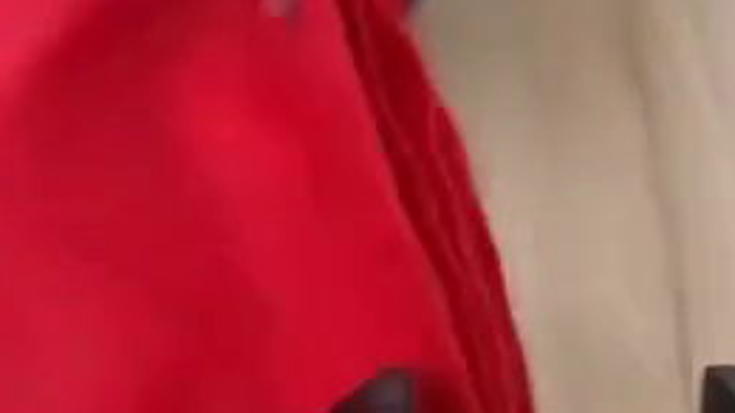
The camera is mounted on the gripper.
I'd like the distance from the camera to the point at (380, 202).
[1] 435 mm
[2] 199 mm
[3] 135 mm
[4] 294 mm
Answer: [3] 135 mm
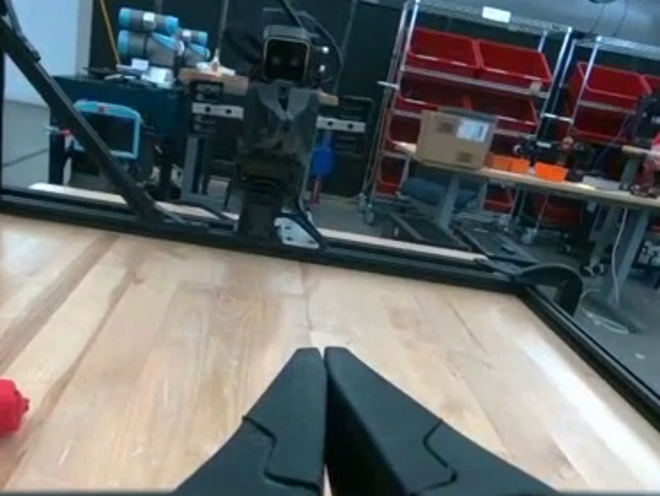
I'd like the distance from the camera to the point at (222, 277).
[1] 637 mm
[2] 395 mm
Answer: [1] 637 mm
